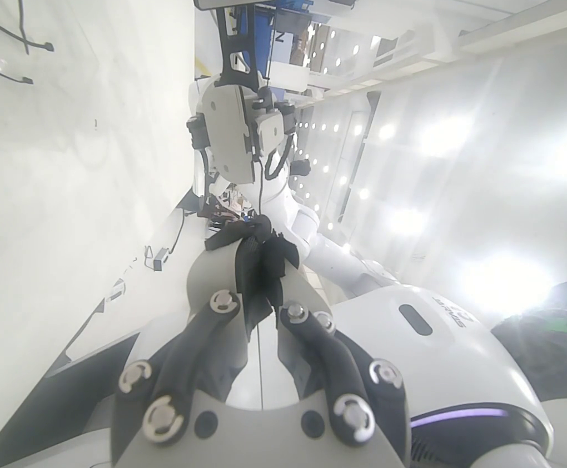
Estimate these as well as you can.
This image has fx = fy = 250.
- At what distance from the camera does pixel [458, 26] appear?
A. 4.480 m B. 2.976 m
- A.
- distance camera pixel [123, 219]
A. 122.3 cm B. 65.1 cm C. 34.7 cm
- C.
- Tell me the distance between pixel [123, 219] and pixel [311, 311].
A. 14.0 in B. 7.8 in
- A.
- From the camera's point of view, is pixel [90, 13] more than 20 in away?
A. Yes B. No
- B.
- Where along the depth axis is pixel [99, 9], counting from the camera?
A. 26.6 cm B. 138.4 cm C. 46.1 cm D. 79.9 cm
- A.
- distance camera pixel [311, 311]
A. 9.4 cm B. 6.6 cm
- A.
